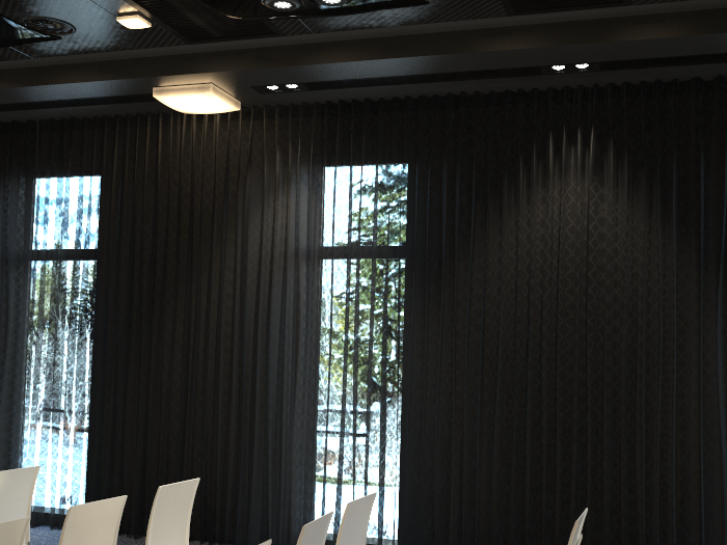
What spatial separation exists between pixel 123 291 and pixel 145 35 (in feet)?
7.17

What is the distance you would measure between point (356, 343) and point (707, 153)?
2.79 metres

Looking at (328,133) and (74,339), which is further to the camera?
(74,339)

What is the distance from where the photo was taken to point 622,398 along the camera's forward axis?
20.4ft

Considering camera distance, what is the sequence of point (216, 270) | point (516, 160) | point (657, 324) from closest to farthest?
point (657, 324) < point (516, 160) < point (216, 270)

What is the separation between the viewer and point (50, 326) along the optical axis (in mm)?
7670

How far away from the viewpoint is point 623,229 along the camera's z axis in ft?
20.8

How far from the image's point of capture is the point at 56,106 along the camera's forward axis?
25.3 feet

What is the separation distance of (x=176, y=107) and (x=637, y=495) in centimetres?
446

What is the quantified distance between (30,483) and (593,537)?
369cm

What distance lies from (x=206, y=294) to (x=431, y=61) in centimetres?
261

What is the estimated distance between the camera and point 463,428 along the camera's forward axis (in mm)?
6685

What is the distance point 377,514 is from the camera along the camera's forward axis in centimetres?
678

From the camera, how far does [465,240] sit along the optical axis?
266 inches

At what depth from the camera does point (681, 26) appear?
18.6 feet

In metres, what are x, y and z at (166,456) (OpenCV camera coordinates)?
(-1.55, 1.45, 7.21)

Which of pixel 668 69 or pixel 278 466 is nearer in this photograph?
pixel 668 69

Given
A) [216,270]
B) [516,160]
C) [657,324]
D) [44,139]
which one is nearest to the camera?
[657,324]

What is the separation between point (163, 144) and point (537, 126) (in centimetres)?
303

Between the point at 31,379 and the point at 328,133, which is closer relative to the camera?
the point at 328,133

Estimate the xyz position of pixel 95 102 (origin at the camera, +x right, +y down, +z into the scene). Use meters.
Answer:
(-2.19, -1.38, 7.53)

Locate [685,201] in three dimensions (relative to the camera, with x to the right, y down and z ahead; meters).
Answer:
(2.20, -0.48, 6.33)

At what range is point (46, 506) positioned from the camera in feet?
25.0
